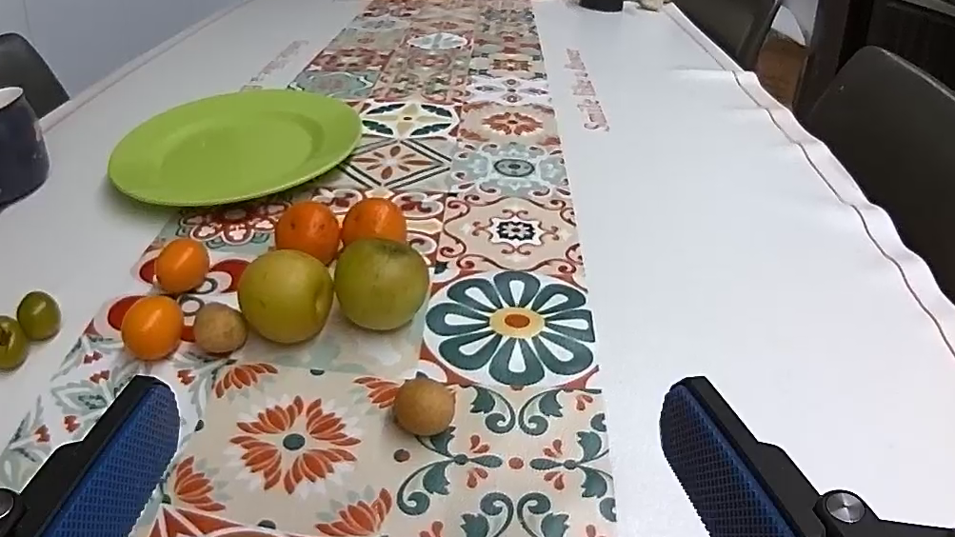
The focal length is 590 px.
Answer down or up: on screen, which way is the green plate seen at (239, 145) from the big yellow-green fruit seen at (287, 287)?
up

From where the camera sits, is the green plate seen at (239, 145) closer or farther than the big yellow-green fruit seen at (287, 287)?
farther

With the gripper fingers opening to 10cm, is the big yellow-green fruit seen at (287, 287) too wide to fit between them? (yes/no)
no

